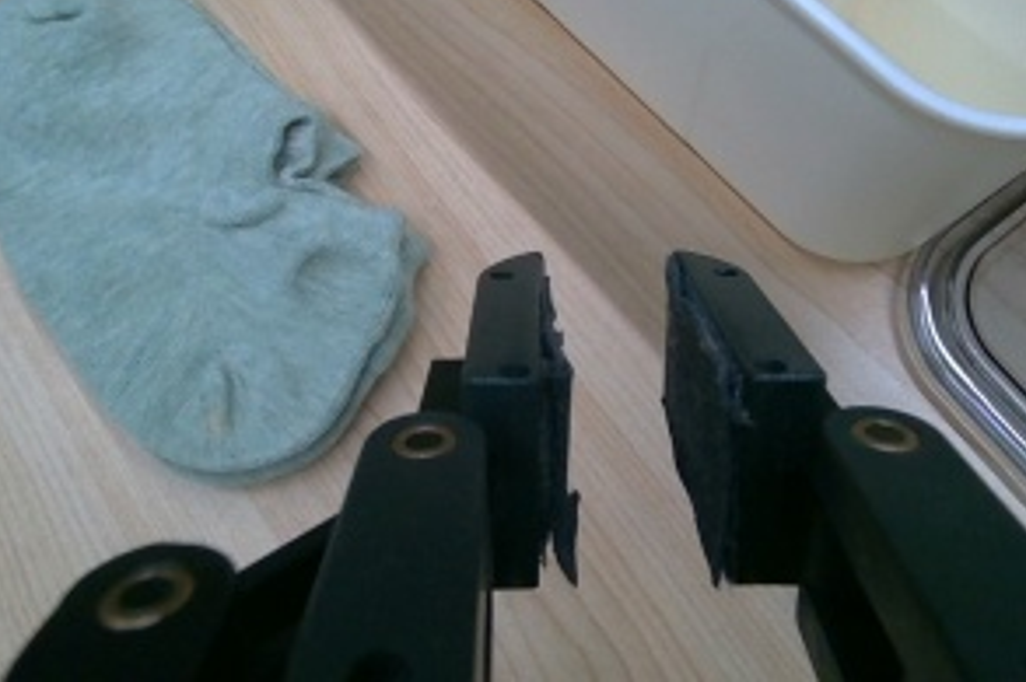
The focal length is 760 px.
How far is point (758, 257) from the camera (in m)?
0.19
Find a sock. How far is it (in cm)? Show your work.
Location: (215, 278)
Opposite edges: (60, 341), (281, 88)
Span in pixels = √((281 - 60)² + (341 - 88)²) = 336 px
Actual span ≈ 8.5 cm
Depth = focal length · actual span / span in pixels = 760 · 8.5 / 336 = 19.2 cm
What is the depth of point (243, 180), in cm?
19.6
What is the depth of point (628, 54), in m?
0.18
